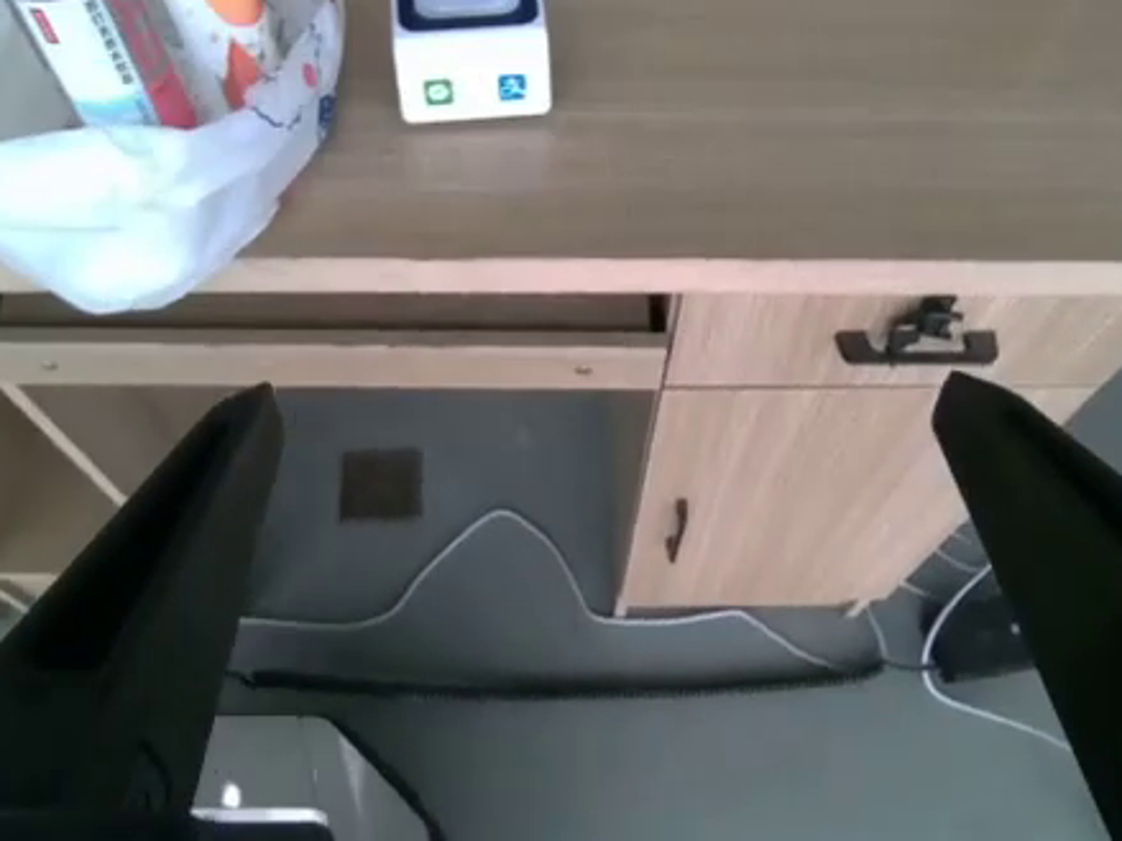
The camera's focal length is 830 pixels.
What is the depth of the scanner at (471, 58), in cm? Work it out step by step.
True size: about 9.4 cm
Endpoints: (394, 58), (550, 58)
Size in the image = 550 - 394 = 156 px
Depth = focal length * true size / size in the image = 830 * 9.4 / 156 = 50.0 cm
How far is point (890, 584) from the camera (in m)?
0.95
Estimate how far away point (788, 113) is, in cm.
52.6
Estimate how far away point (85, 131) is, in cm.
38.8
